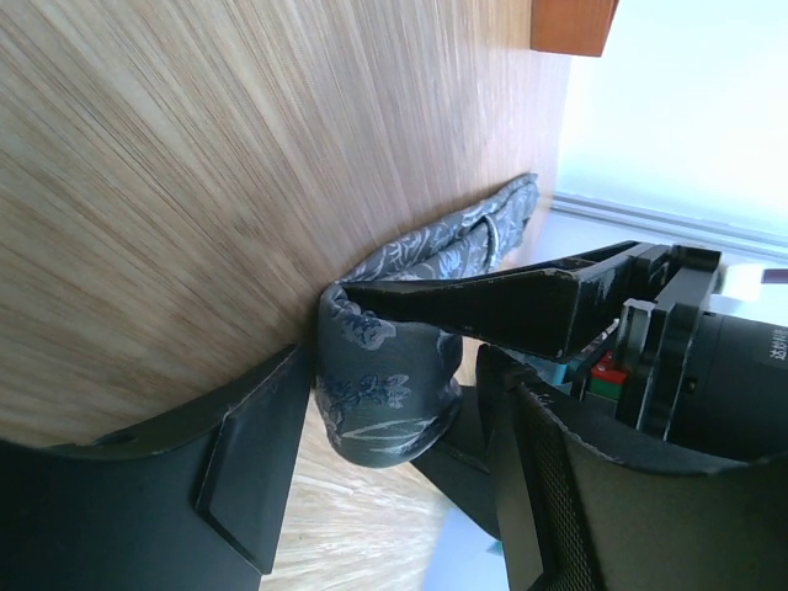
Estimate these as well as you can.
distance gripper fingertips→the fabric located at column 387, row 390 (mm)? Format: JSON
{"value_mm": 20}
